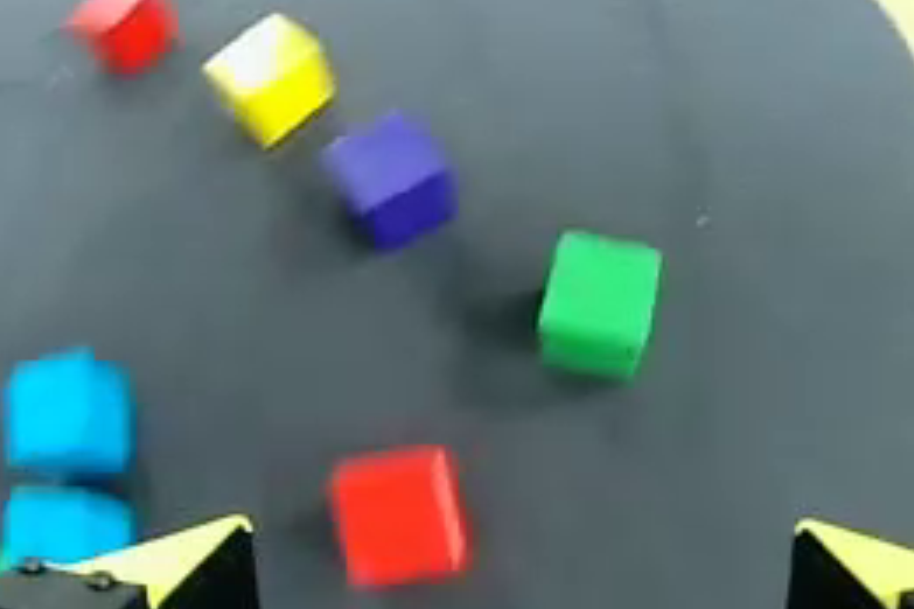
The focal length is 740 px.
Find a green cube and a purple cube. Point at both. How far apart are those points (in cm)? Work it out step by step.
Green cube: pixel (600, 299), depth ~ 20.6 cm
Purple cube: pixel (390, 169), depth ~ 22.8 cm
Difference in the image plane ~ 7.5 cm
Depth difference = 22.8 - 20.6 = 2.2 cm
Total distance = sqrt(difference in the image plane**2 + depth difference**2) = sqrt(7.5**2 + 2.2**2) = 7.8 cm
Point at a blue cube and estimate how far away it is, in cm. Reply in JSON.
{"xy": [61, 404], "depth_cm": 19.4}
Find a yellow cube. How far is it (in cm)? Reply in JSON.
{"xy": [271, 75], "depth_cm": 24.9}
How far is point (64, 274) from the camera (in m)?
0.25
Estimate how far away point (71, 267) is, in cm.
24.9
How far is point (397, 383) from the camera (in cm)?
22.8
